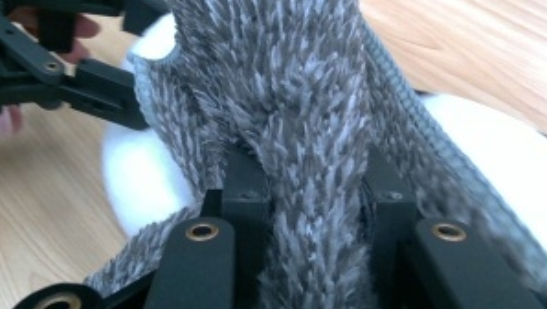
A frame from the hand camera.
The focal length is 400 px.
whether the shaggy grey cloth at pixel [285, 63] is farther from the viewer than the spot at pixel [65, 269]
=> Nope
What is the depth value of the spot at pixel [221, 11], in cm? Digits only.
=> 8
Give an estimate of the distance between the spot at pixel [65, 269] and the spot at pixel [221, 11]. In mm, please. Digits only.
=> 213
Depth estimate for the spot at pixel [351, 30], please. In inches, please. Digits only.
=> 3
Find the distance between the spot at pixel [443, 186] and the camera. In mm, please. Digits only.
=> 102
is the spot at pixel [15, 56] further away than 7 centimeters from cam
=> Yep
